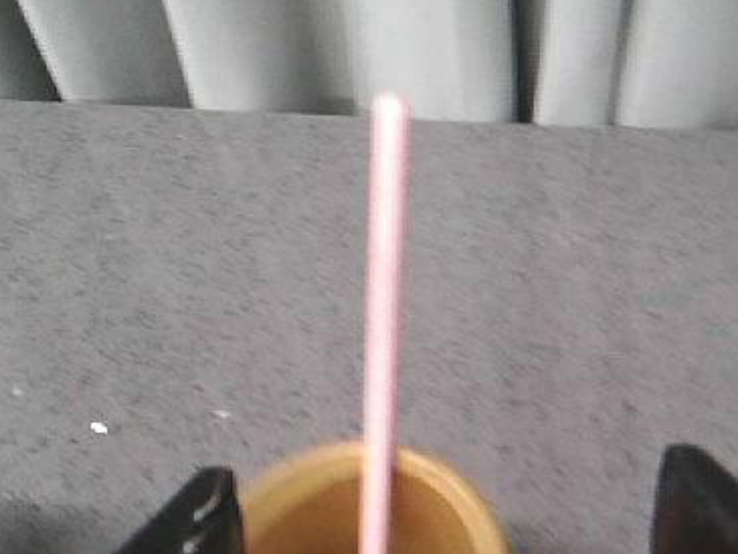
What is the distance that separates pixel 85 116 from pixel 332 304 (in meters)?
0.213

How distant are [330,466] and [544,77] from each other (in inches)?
12.29

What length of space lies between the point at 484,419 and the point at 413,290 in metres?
0.080

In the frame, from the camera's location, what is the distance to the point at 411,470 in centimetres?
26.4

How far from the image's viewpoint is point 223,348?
0.462m

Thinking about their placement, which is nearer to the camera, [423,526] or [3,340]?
[423,526]

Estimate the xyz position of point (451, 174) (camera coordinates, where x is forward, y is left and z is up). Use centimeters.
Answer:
(51.8, -4.3, 5.4)

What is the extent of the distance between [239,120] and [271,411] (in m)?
0.201

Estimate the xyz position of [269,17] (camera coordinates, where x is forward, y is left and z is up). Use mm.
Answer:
(548, 54, 142)

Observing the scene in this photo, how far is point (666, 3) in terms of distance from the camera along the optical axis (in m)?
0.465

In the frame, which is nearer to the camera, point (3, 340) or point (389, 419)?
point (389, 419)

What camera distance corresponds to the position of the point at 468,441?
1.355 feet

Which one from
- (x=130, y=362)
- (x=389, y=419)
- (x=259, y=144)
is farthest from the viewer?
(x=259, y=144)

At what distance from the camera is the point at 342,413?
430mm

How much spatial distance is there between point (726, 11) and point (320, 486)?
1.071 ft

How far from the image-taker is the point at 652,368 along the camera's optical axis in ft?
1.394

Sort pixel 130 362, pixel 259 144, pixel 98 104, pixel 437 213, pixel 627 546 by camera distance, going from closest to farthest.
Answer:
pixel 627 546
pixel 130 362
pixel 437 213
pixel 259 144
pixel 98 104

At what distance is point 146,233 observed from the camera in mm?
518

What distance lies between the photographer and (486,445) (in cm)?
41.0

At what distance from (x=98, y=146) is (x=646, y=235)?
11.94 inches

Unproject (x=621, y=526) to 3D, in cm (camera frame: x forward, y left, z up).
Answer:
(38.0, -9.7, -9.6)

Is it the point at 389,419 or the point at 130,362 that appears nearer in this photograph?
the point at 389,419

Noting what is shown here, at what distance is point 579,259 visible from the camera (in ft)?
1.541
